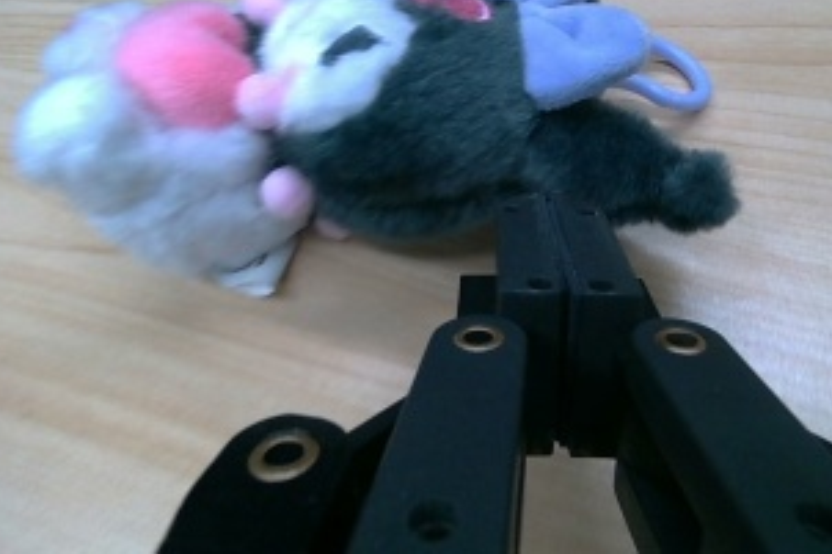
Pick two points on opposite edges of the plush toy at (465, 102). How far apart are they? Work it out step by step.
True size ~ 15.1 cm
Edge pixels: (17, 154), (707, 75)
Apparent size = sqrt((707 - 17)**2 + (154 - 75)**2) = 695 px
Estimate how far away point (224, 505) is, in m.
0.052
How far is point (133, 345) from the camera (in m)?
0.133
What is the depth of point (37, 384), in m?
0.130
